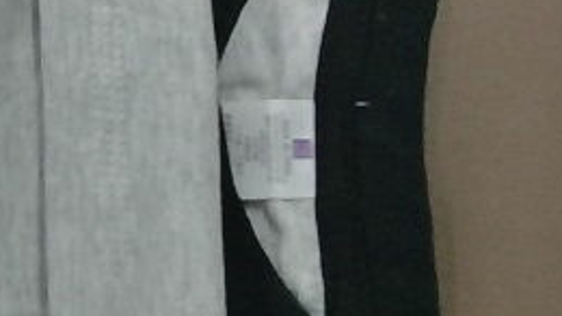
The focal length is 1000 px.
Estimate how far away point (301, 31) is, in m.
0.26
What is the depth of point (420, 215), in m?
0.25
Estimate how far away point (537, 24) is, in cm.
26.2
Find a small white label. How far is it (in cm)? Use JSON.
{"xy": [271, 139], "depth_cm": 25.5}
